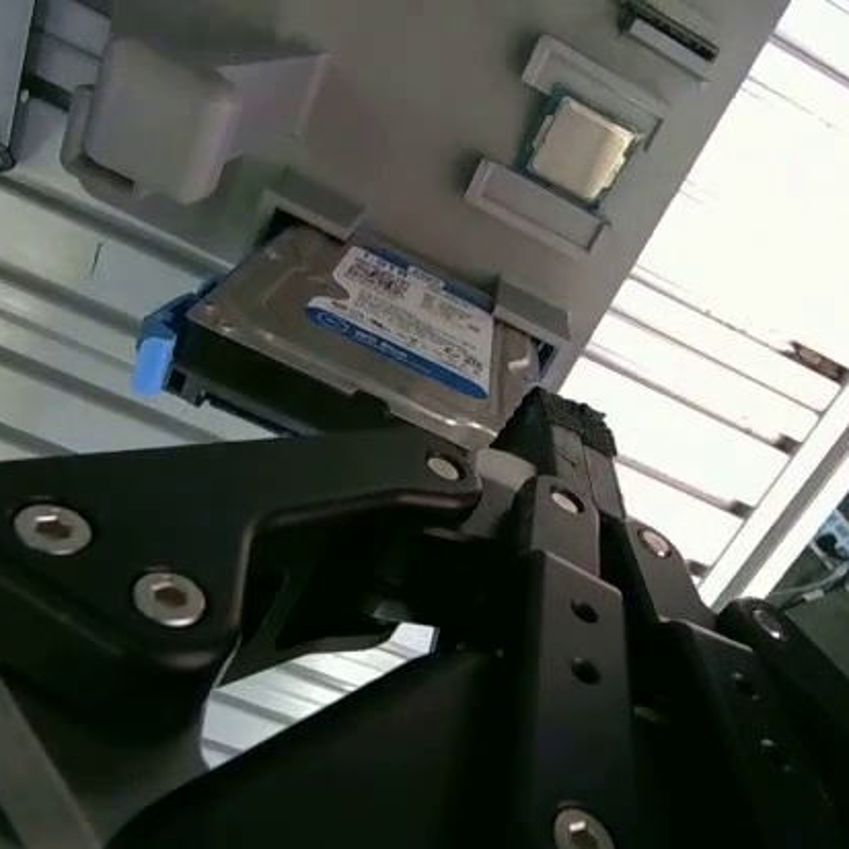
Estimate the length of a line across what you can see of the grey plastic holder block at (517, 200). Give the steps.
Actual size: about 5.5 cm
Edges: (474, 177), (597, 244)
Apparent size = sqrt((597 - 474)^2 + (244 - 177)^2) = 140 px
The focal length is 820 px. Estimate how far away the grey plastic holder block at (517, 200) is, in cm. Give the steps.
Depth = focal length * actual size / apparent size = 820 * 5.5 / 140 = 32.2 cm
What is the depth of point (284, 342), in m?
0.21
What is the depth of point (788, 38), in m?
0.30
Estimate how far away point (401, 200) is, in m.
0.33
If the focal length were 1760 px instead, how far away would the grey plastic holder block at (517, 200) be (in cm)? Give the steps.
Depth = focal length * actual size / apparent size = 1760 * 5.5 / 140 = 69.1 cm
